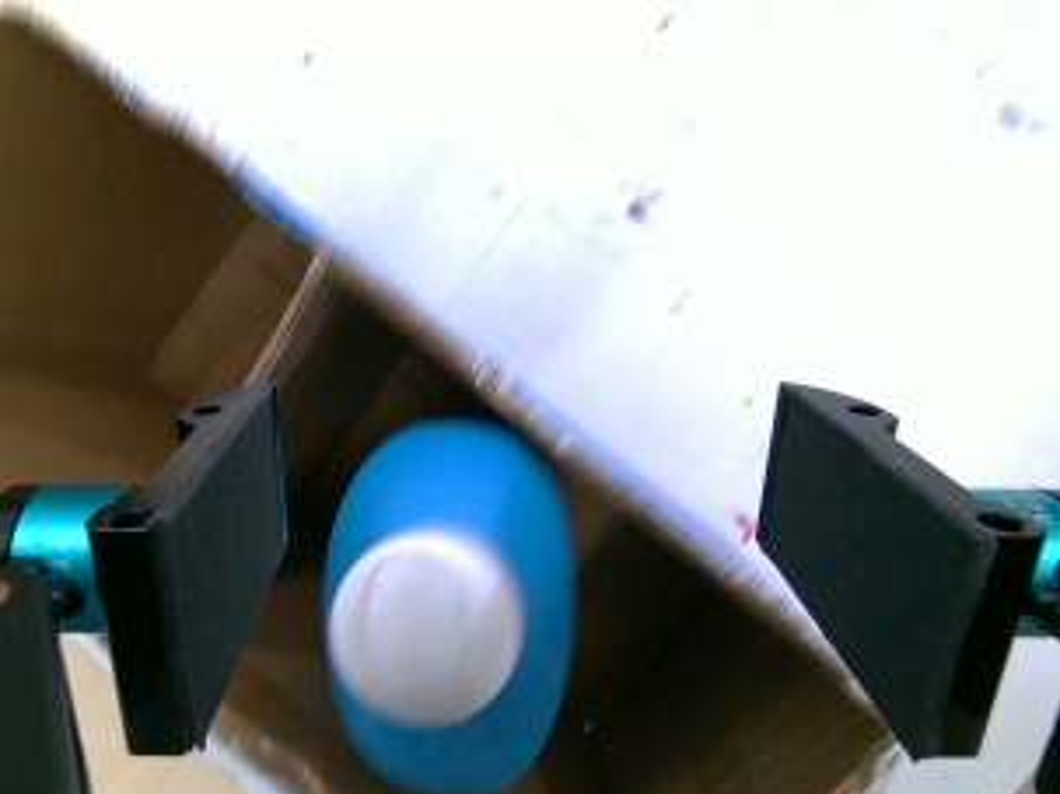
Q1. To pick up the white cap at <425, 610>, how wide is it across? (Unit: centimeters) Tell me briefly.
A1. The width of the white cap at <425, 610> is 3.3 centimeters.

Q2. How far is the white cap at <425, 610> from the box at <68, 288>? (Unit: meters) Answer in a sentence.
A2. The vector from the white cap at <425, 610> to the box at <68, 288> has a length of 0.196 meters.

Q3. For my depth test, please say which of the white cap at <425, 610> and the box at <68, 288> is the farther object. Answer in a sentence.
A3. Comparing the white cap at <425, 610> with the box at <68, 288>, the object at greater depth is the box.

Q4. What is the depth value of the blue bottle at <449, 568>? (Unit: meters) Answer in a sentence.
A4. The distance from the camera to the blue bottle at <449, 568> is 0.125 meters.

